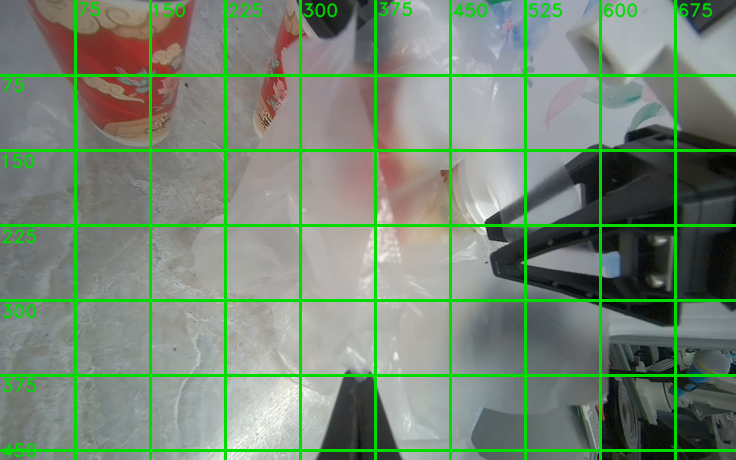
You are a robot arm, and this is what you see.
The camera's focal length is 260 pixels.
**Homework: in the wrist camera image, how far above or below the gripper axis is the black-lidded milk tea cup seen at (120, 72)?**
up 3.9 in

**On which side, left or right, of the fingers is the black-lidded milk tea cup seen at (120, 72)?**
left

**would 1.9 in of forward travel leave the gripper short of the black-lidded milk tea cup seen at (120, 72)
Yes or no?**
yes

